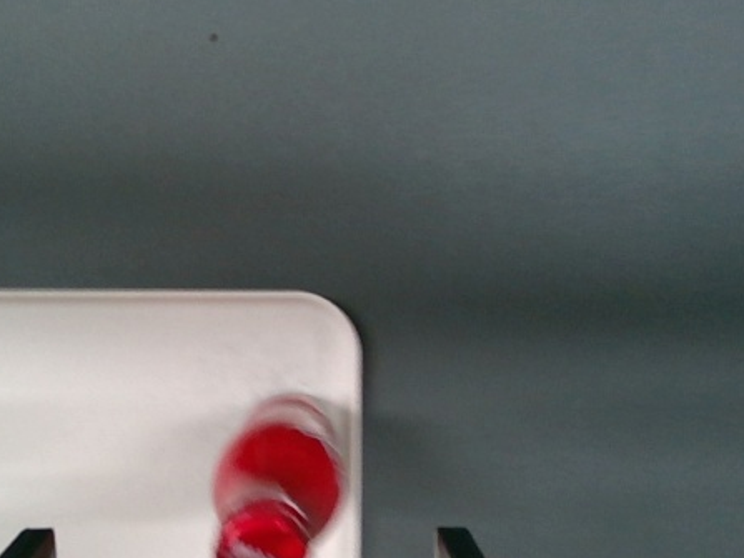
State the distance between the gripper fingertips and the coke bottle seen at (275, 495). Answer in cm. approx. 5.1 centimetres
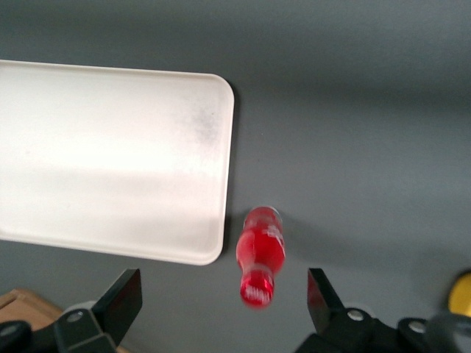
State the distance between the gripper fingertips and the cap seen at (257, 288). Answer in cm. approx. 8.2 centimetres
